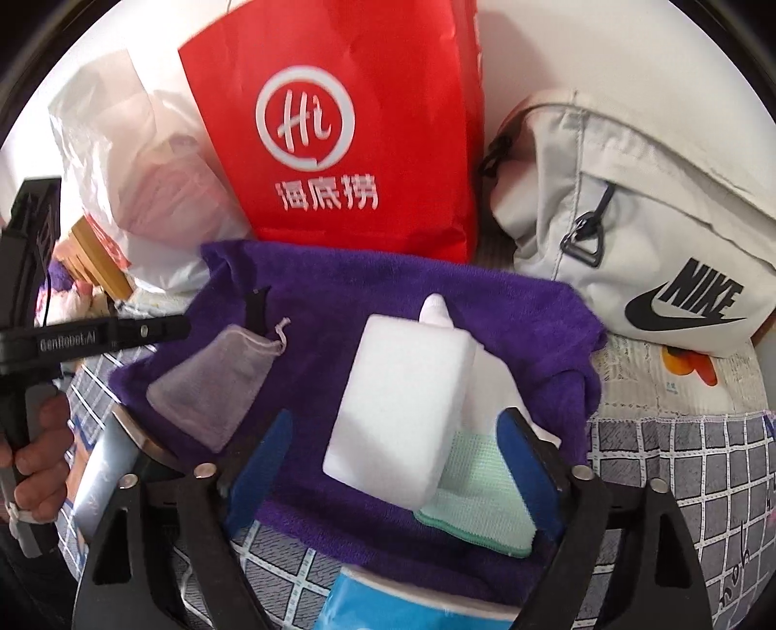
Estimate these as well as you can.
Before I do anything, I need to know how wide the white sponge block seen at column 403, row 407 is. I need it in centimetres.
Somewhere near 5.3 centimetres.
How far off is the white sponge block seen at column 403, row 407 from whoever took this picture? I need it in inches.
4.8 inches, roughly.
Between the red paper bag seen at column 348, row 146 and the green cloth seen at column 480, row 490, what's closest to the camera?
Closer: the green cloth
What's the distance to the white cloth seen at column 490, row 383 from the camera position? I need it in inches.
6.1 inches from the camera.
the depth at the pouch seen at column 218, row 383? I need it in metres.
Somewhere near 0.205 metres.
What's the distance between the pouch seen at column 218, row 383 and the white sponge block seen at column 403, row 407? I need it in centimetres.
About 16.6 centimetres, straight-line.
